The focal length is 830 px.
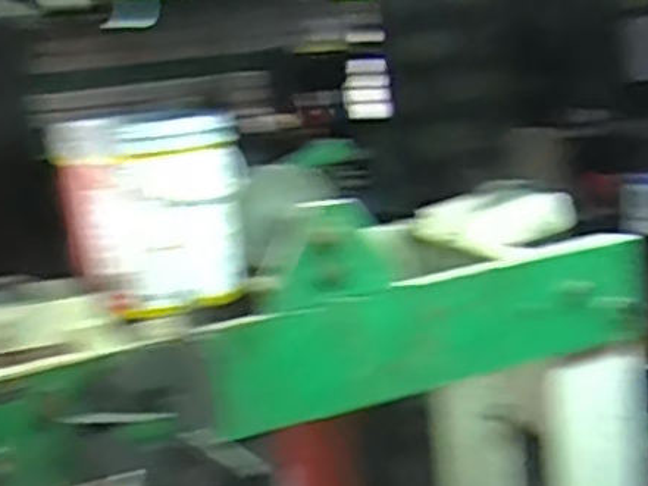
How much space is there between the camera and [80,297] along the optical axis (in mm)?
890

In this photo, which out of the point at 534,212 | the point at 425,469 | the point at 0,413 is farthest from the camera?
the point at 425,469

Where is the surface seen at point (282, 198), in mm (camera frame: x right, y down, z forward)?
(-50, -54, 1016)

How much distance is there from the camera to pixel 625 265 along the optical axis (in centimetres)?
98.7

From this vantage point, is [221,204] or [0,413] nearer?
[0,413]

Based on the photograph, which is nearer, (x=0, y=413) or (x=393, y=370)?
(x=0, y=413)

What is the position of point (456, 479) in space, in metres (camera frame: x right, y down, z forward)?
(0.220, 0.394, 1.393)

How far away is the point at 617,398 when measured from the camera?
1.038m

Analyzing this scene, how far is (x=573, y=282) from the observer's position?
0.962 m

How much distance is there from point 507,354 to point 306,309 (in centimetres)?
24.0

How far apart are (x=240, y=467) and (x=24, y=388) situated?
0.722 ft

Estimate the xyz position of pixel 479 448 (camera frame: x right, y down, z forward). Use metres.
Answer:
(0.255, 0.337, 1.373)

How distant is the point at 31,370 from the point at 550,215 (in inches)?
25.38

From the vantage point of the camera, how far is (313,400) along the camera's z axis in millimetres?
925

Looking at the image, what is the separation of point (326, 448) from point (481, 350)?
0.763 ft

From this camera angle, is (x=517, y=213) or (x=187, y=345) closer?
(x=187, y=345)

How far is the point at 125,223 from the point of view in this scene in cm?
87.2

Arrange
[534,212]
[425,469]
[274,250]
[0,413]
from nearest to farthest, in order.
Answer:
1. [0,413]
2. [274,250]
3. [534,212]
4. [425,469]

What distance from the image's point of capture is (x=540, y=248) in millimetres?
1047

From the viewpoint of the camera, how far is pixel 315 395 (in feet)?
3.032

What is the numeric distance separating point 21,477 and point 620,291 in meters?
0.694

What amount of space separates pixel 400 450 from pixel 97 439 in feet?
2.323

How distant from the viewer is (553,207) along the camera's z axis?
41.30 inches
